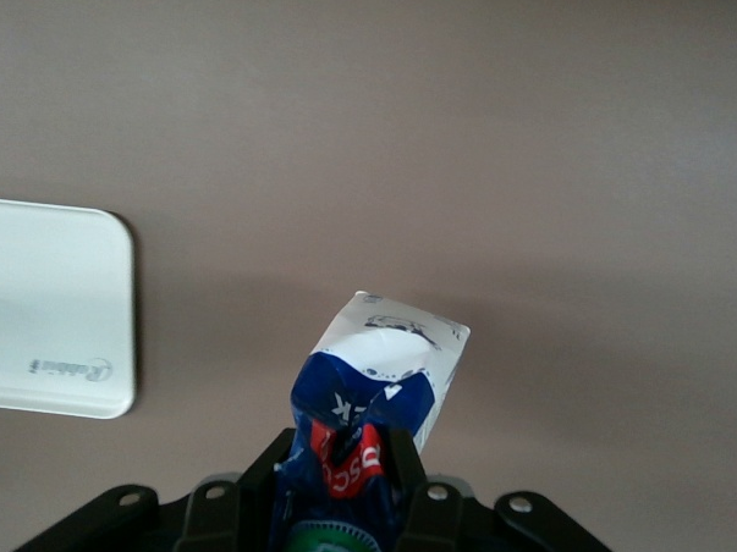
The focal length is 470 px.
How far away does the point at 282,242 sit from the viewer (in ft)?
1.498

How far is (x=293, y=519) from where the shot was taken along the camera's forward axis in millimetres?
125

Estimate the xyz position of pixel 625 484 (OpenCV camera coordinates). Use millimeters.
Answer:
(272, 221, 487)

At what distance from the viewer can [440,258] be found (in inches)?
17.71

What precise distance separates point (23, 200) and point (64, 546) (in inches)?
18.73

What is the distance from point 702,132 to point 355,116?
310mm

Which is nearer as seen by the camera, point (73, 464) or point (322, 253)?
point (322, 253)

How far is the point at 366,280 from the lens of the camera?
459 mm

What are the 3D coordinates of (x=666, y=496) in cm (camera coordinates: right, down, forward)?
(31.8, 23.5, 48.7)

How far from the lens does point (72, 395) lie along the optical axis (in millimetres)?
501

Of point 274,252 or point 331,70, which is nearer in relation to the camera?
point 331,70

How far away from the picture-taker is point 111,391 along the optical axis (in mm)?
497

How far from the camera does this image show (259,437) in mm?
502

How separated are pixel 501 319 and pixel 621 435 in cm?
18.0

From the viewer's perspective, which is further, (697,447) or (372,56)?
(697,447)

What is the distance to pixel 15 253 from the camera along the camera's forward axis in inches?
18.66

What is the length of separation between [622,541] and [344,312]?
48.7cm

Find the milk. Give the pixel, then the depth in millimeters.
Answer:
(384, 379), 171 millimeters
